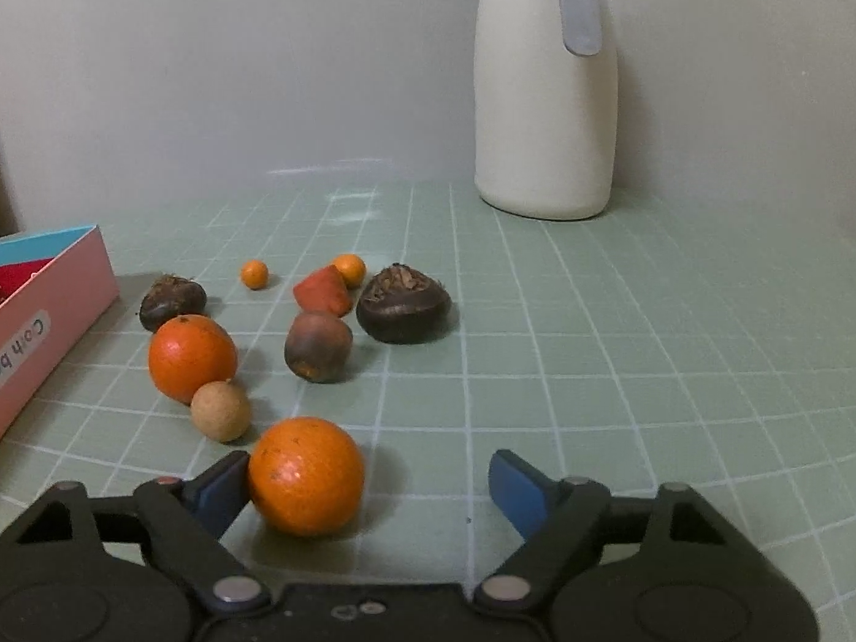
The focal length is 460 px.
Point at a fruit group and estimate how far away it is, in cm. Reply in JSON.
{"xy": [304, 466], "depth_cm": 12.7}
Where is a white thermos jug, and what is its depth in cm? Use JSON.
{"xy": [546, 54], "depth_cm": 26.6}
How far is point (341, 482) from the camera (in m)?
0.130
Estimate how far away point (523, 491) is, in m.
0.106
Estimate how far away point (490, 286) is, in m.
0.268
